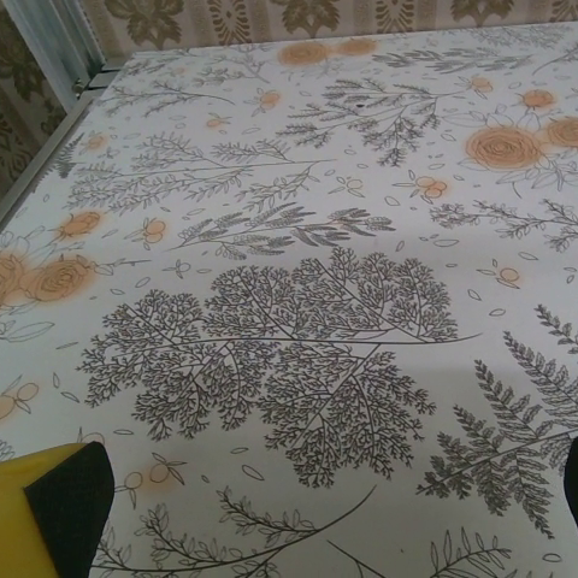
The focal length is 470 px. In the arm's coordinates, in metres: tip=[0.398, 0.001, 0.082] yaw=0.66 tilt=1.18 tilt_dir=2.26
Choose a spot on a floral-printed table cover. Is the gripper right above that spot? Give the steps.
Floral-printed table cover: pixel (336, 283)
Going straight down, the gripper lands at: (356, 545)
Error right in the image ~ -0.003 m
Error up in the image ~ 0.105 m
Image right, in the arm's axes = (cos(yaw), sin(yaw)) = (cos(0.66), sin(0.66)) = (0.790, 0.613)
Image up, in the arm's axes = (-sin(yaw), cos(yaw)) = (-0.613, 0.790)
Move = error right * image right + error up * image up = -0.003 * (0.790, 0.613) + 0.105 * (-0.613, 0.790) = (-0.067, 0.081) m
New position = tip + move = (0.398, 0.001) + (-0.067, 0.081) = (0.331, 0.082) m
Distance to move = sqrt((-0.067)**2 + 0.081**2) = 0.105 m
Lined up (within 0.02 m)? 0.105 >= 0.02, so no
